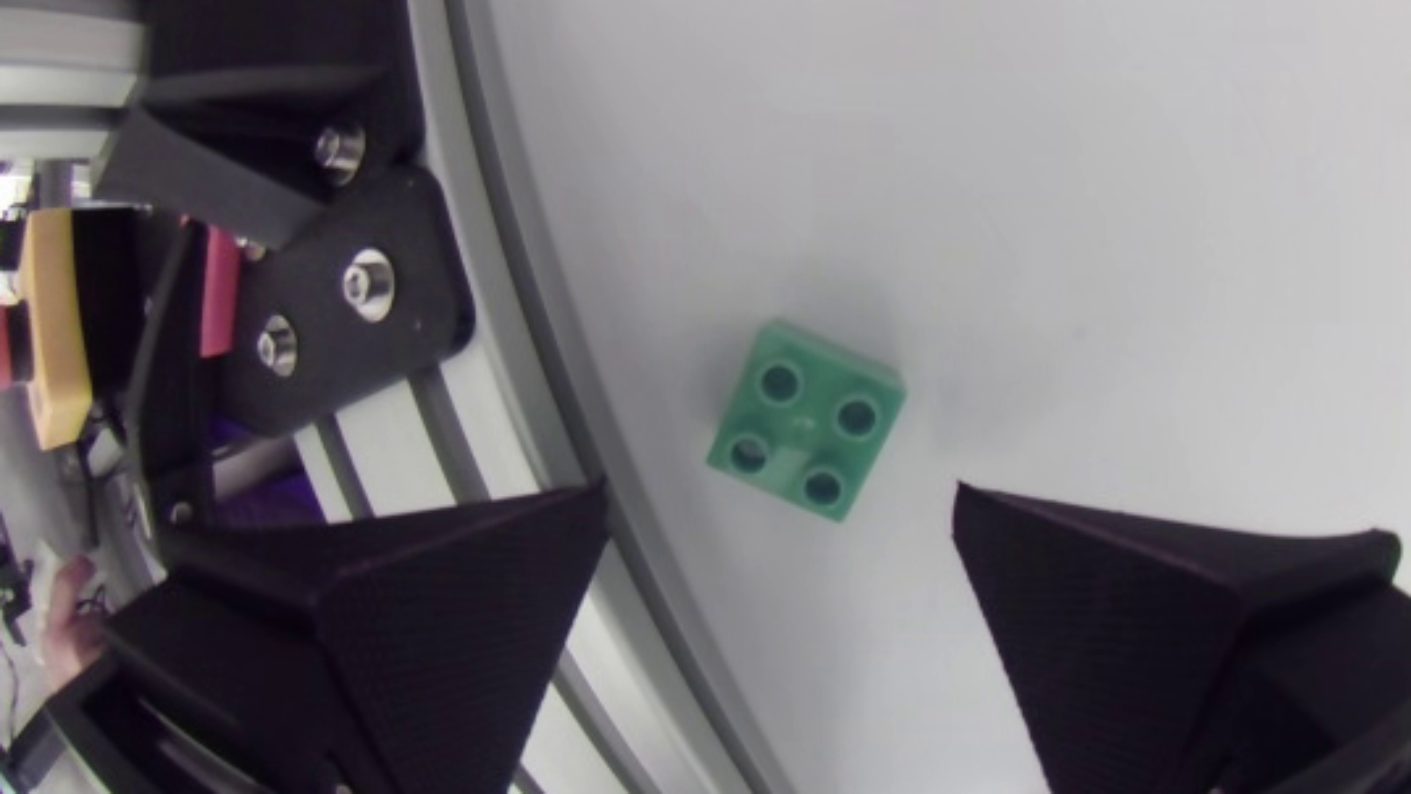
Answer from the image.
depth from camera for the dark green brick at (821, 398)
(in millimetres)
117mm
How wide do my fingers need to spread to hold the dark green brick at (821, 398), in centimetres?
3.1cm
